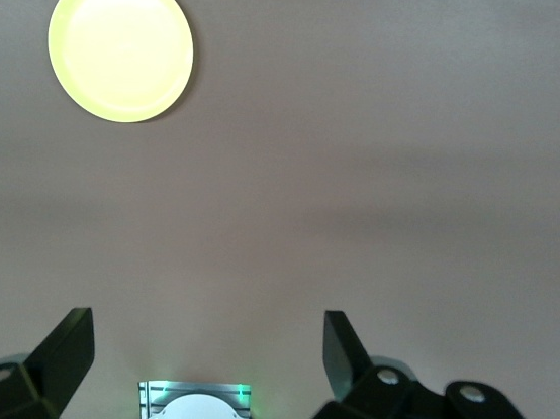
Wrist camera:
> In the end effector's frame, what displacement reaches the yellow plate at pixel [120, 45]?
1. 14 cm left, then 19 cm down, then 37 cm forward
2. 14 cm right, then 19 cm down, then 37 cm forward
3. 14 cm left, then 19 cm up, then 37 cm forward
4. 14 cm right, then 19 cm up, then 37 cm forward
3
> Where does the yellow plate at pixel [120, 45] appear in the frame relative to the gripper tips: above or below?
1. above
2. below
1
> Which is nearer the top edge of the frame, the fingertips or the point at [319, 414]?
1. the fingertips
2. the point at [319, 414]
1
